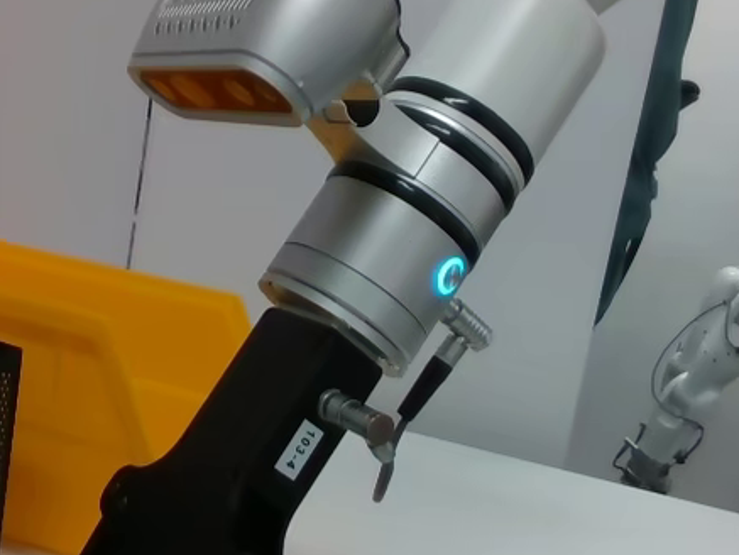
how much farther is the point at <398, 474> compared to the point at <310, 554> 6.6 inches
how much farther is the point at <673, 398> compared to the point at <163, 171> 41.5 inches
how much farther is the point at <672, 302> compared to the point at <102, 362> 78.4 inches
